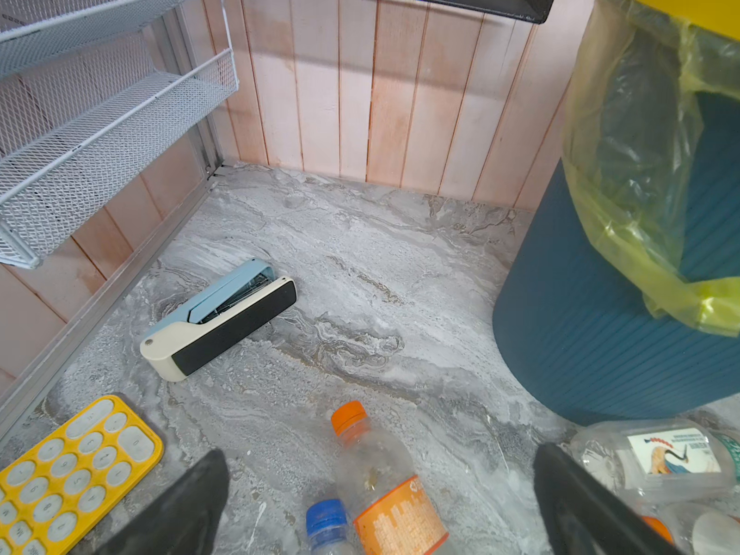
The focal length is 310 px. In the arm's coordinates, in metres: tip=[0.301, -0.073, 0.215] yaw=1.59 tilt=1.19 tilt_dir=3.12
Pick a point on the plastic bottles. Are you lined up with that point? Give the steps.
Plastic bottles: at (397, 500)
Spot straight below the gripper: (356, 532)
Offset right in the image ≈ 0.027 m
Offset up in the image ≈ 0.015 m
Image right, in the arm's axes = (cos(yaw), sin(yaw)) = (cos(1.59), sin(1.59)) = (-0.019, 1.000)
Image up, in the arm's axes = (-sin(yaw), cos(yaw)) = (-1.000, -0.019)
Move = offset right × image right + offset up × image up = 0.027 × (-0.019, 1.000) + 0.015 × (-1.000, -0.019) = (-0.016, 0.027) m
Target = tip + move = (0.301, -0.073) + (-0.016, 0.027) = (0.285, -0.046) m
Distance to move = √((-0.016)² + 0.027²) = 0.031 m
Lined up (within 0.02 m)? 0.031 ≥ 0.02, so no
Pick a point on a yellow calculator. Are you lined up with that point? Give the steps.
Yellow calculator: at (53, 475)
Spot straight below the gripper: (356, 532)
Offset right in the image ≈ -0.238 m
Offset up in the image ≈ 0.037 m
Image right, in the arm's axes = (cos(yaw), sin(yaw)) = (cos(1.59), sin(1.59)) = (-0.019, 1.000)
Image up, in the arm's axes = (-sin(yaw), cos(yaw)) = (-1.000, -0.019)
Move = offset right × image right + offset up × image up = -0.238 × (-0.019, 1.000) + 0.037 × (-1.000, -0.019) = (-0.032, -0.239) m
Target = tip + move = (0.301, -0.073) + (-0.032, -0.239) = (0.269, -0.312) m
Distance to move = √((-0.032)² + (-0.239)²) = 0.241 m
Lined up (within 0.02 m)? 0.241 ≥ 0.02, so no
